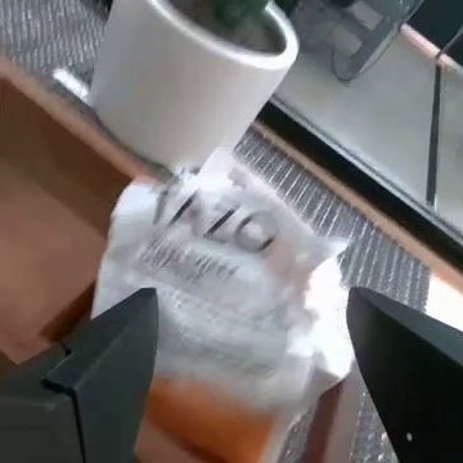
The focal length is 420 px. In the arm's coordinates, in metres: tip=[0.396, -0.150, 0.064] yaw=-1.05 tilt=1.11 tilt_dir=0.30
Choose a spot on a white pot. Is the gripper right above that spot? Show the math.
White pot: at (183, 85)
Going straight down, the gripper lands at: (260, 303)
Error right in the image ≈ -0.022 m
Error up in the image ≈ 0.123 m
Image right, in the arm's axes = (cos(yaw), sin(yaw)) = (cos(-1.05), sin(-1.05)) = (0.498, -0.867)
Image up, in the arm's axes = (-sin(yaw), cos(yaw)) = (0.867, 0.498)
Move = error right × image right + error up × image up = -0.022 × (0.498, -0.867) + 0.123 × (0.867, 0.498) = (0.096, 0.080) m
Goal = tip + move = (0.396, -0.150) + (0.096, 0.080) = (0.492, -0.070) m
Length of the move = √(0.096² + 0.080²) = 0.125 m
Lined up (within 0.02 m)? 0.125 ≥ 0.02, so no
